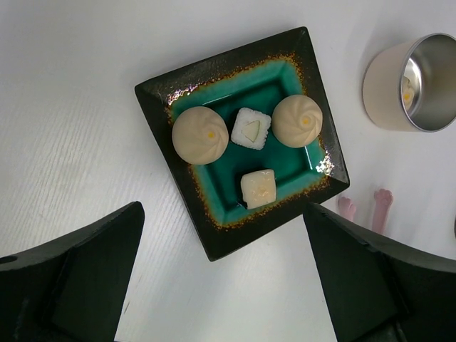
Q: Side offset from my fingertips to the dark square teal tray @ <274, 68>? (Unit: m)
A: right: 0.052 metres
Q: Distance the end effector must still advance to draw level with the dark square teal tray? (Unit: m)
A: roughly 0.213 metres
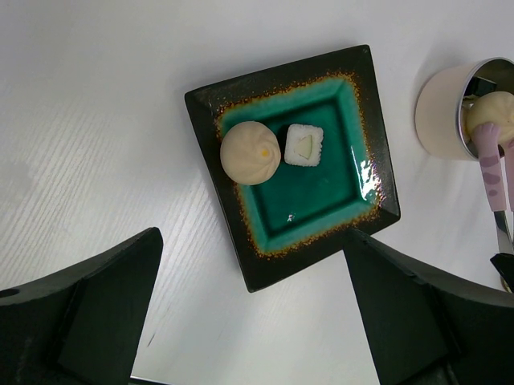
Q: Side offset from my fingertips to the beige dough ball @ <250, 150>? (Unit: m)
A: left: 0.005 metres
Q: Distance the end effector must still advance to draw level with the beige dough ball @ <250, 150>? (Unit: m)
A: roughly 0.125 metres
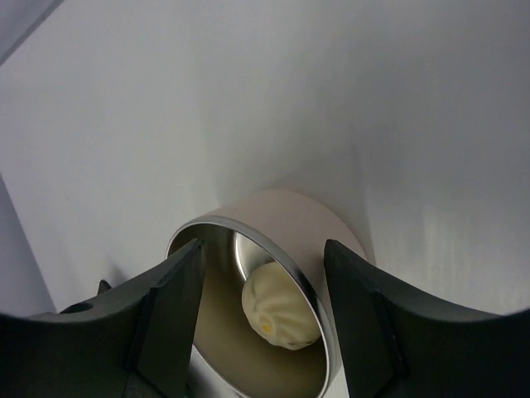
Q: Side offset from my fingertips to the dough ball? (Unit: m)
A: right: 0.008 metres
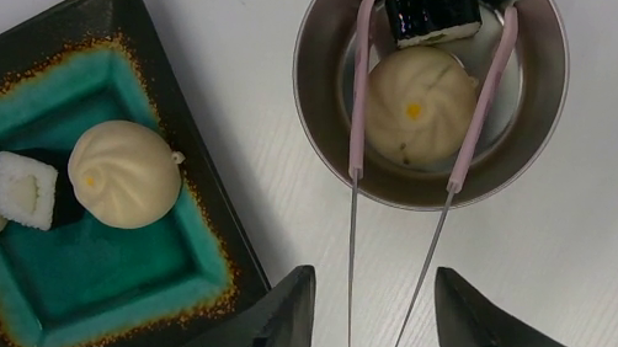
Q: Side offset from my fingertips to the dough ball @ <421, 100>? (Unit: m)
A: right: 0.022 metres
